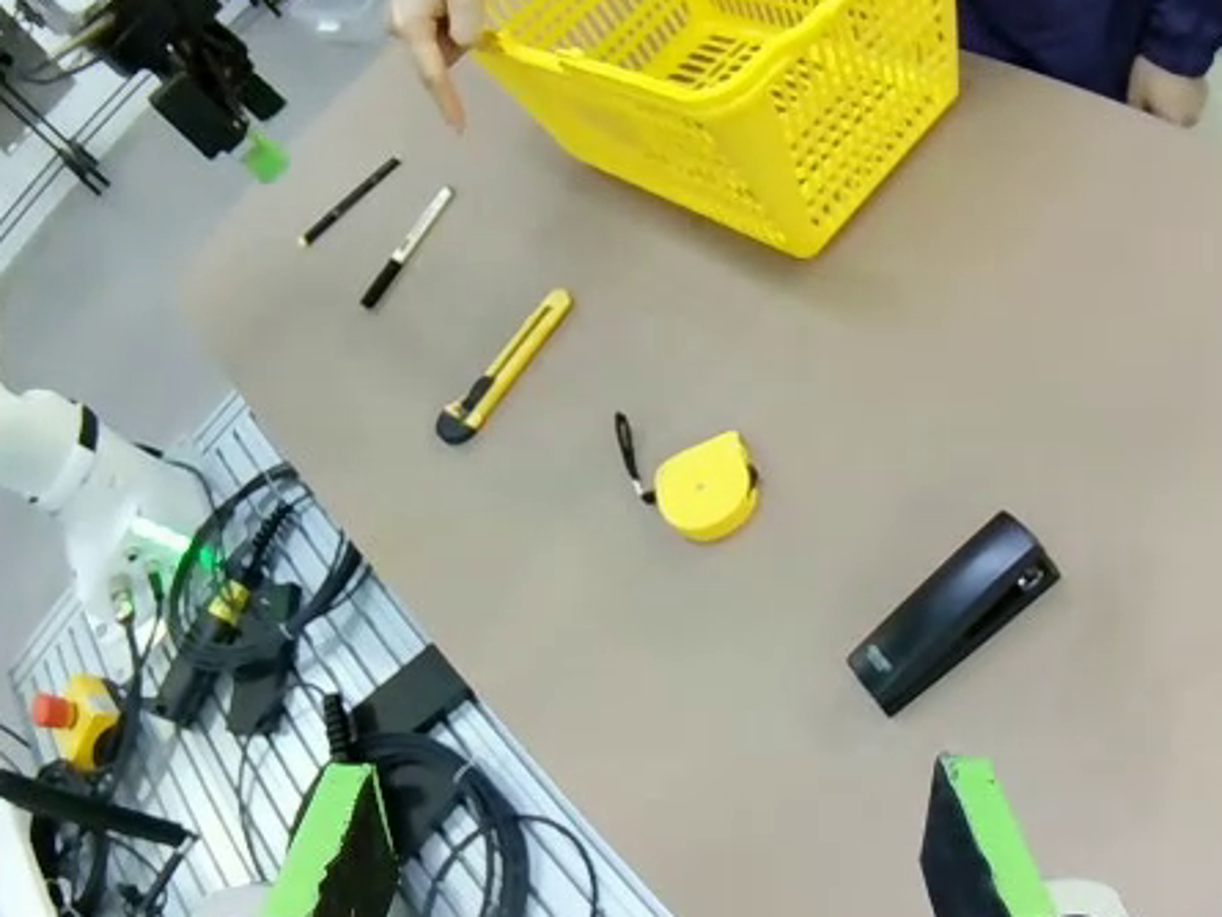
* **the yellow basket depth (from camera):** 82.4 centimeters.
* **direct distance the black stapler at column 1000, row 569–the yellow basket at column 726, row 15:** 58.8 centimeters.
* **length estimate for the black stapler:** 11.2 centimeters.
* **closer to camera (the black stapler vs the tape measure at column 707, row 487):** The black stapler.
